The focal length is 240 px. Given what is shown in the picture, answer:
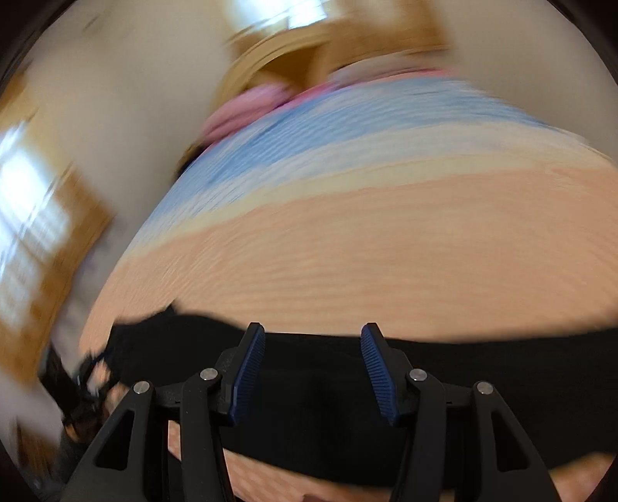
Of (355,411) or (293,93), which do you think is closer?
(355,411)

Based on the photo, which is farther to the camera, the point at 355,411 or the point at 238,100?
the point at 238,100

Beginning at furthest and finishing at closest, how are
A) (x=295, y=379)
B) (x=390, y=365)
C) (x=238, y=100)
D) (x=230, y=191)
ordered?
(x=238, y=100) → (x=230, y=191) → (x=295, y=379) → (x=390, y=365)

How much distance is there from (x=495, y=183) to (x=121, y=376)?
720 mm

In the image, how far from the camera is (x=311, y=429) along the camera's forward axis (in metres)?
0.159

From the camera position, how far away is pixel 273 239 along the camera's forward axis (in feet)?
1.237

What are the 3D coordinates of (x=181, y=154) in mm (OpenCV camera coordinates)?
(-1288, -1003, 2033)

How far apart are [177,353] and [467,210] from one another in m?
0.441

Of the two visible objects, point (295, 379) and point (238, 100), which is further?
point (238, 100)

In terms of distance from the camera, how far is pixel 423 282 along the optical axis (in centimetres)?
20.7

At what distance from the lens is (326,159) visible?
510 millimetres

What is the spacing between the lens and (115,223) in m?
1.410

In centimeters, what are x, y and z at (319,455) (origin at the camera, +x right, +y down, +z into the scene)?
(0.9, 16.8, 14.3)

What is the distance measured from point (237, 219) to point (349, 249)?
0.953ft

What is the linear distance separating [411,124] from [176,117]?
7.117ft

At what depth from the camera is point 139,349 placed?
323 millimetres

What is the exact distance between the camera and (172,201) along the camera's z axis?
0.915 metres

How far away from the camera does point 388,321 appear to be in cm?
19.7

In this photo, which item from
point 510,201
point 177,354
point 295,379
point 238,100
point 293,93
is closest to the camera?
point 295,379

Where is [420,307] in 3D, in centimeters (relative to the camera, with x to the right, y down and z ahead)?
(10.0, 4.9, 19.1)

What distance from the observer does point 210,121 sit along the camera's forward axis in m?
1.369

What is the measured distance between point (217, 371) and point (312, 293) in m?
0.194

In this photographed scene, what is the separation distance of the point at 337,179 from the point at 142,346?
18.77 inches
